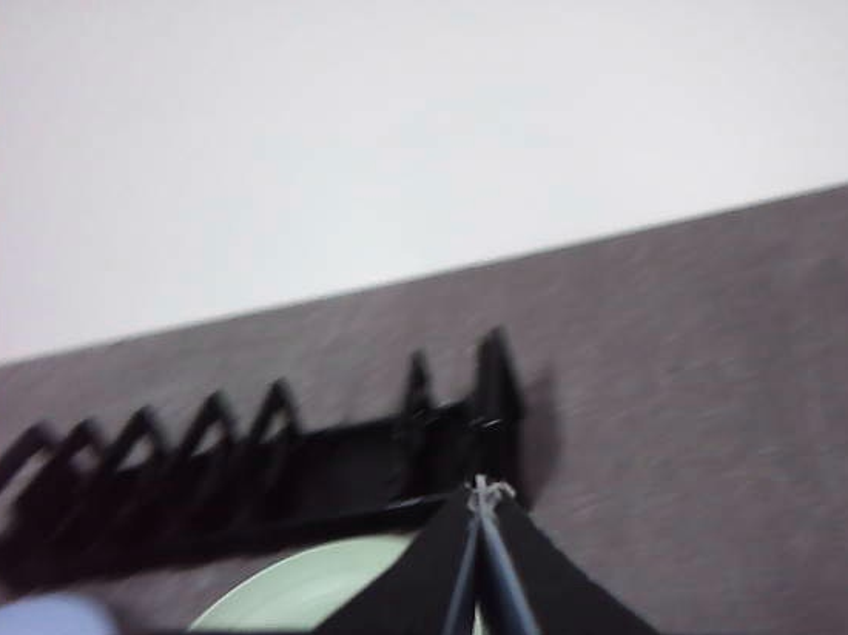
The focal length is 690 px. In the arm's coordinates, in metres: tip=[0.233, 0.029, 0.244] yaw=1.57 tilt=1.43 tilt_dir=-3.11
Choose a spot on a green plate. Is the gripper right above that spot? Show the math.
Green plate: at (323, 595)
Spot straight below the gripper: below the picture
Offset right in the picture ≈ -0.158 m
Offset up in the picture ≈ 0.216 m
Picture right, in the arm's axes = (cos(yaw), sin(yaw)) = (cos(1.57), sin(1.57)) = (0.001, 1.000)
Picture up, in the arm's axes = (-sin(yaw), cos(yaw)) = (-1.000, 0.001)
Move = offset right · picture right + offset up · picture up = -0.158 · (0.001, 1.000) + 0.216 · (-1.000, 0.001) = (-0.216, -0.158) m
Goal = tip + move = (0.233, 0.029) + (-0.216, -0.158) = (0.017, -0.129) m
Distance to move = √((-0.216)² + (-0.158)²) = 0.268 m
Lined up (within 0.02 m)? 0.268 ≥ 0.02, so no
